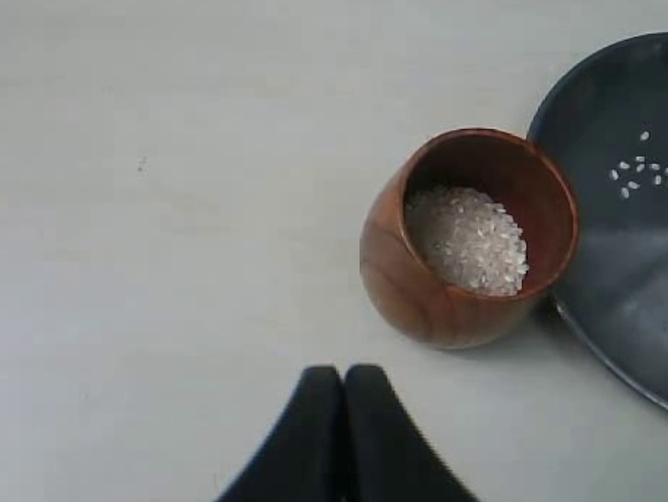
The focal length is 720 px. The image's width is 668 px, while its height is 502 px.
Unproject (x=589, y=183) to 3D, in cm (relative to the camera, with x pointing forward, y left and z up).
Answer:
(34.9, -12.4, 3.3)

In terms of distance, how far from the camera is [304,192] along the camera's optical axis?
33.0 cm

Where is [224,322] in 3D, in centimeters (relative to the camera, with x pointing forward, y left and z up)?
(30.4, 4.6, -3.0)

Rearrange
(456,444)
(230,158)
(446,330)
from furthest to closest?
(230,158)
(456,444)
(446,330)

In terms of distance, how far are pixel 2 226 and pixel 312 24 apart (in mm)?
175

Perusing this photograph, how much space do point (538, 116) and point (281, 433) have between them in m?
0.287

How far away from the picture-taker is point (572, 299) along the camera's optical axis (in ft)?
1.054

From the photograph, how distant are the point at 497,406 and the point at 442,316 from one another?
0.073 metres

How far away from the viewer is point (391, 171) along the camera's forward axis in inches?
13.38

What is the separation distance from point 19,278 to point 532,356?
0.220 meters

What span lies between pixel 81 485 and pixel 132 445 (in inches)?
0.88

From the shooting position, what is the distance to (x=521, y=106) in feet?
1.190

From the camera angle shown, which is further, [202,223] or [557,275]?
[202,223]

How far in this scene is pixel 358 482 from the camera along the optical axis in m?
0.085

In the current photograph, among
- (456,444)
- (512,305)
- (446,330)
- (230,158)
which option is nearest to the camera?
(512,305)

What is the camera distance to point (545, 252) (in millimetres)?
273

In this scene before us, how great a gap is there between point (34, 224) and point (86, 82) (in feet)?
0.239

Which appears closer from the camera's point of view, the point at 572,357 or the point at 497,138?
the point at 497,138

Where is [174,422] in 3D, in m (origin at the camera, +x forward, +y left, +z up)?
(0.287, 0.063, -0.067)

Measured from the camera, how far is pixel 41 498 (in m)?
0.272

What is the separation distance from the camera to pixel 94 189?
0.316 meters

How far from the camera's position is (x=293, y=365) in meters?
0.302

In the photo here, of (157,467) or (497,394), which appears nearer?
(157,467)
